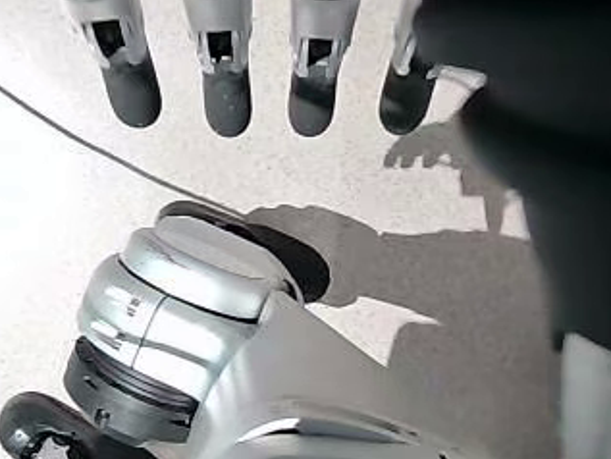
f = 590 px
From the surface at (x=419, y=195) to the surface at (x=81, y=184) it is 14.2 in.
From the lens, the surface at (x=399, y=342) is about 26.8 in away.
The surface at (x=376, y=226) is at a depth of 26.6 in.
